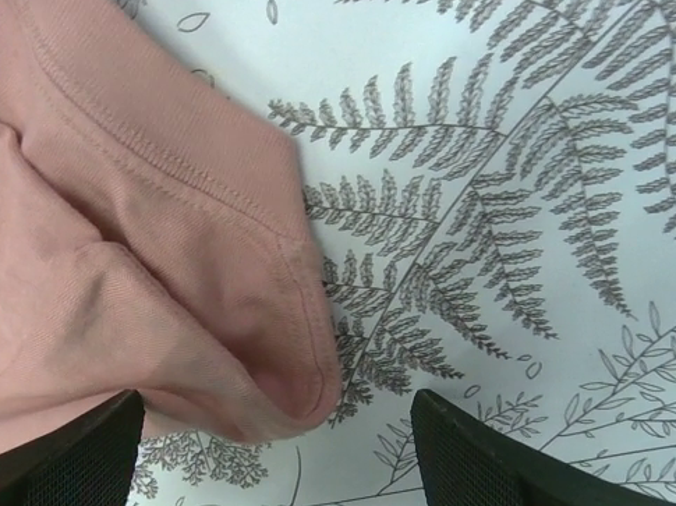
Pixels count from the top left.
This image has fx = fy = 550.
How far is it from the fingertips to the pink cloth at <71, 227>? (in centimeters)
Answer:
approximately 7.1 cm
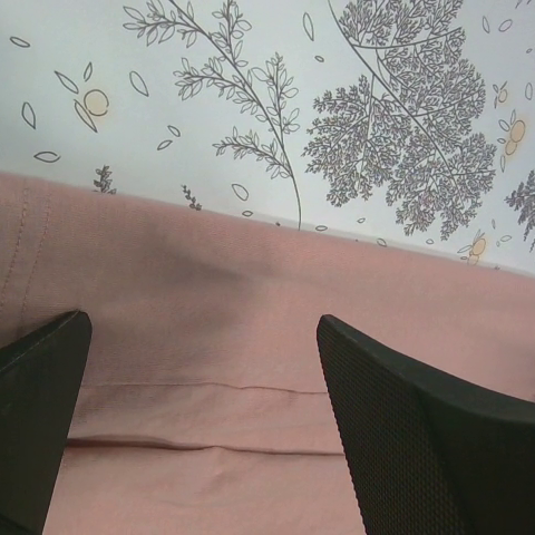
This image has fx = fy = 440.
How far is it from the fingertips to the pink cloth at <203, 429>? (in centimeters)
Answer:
approximately 6.3 cm
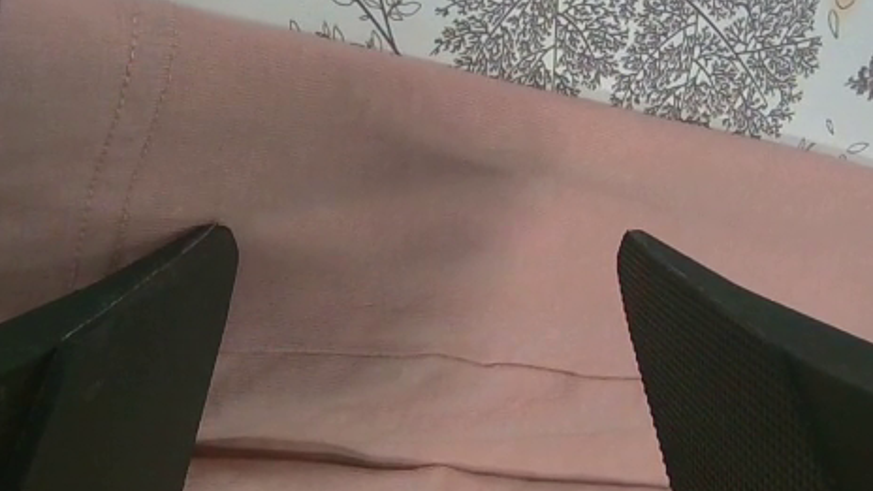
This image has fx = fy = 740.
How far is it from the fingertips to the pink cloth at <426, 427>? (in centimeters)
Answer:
approximately 6.5 cm
